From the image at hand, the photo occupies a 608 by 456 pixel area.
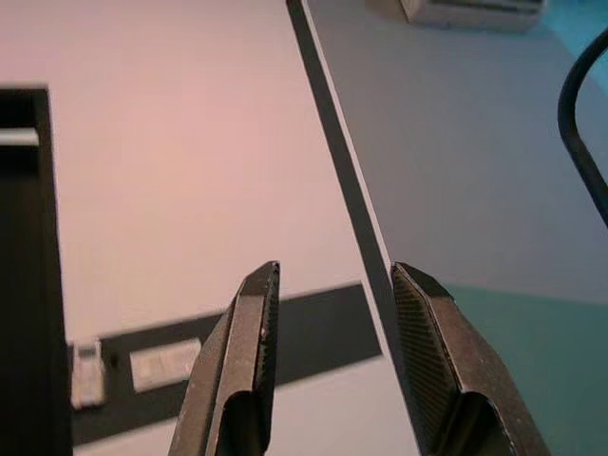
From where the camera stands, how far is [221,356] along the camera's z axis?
0.071m

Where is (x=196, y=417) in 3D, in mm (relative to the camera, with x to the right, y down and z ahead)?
(-17, 33, 63)

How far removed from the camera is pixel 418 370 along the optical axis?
0.261ft

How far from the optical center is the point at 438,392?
0.236 ft

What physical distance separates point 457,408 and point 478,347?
0.019 metres

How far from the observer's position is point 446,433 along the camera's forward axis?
0.073 metres

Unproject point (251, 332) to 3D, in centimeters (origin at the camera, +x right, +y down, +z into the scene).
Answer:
(-1.0, 2.2, 7.6)

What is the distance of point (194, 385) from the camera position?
0.223 ft

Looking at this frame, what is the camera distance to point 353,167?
2.968 feet

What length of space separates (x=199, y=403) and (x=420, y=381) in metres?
0.044

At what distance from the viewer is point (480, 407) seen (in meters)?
0.065

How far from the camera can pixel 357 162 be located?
913 mm

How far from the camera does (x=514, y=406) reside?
2.60 inches

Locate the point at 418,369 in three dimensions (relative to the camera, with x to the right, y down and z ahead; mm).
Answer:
(25, 31, 80)
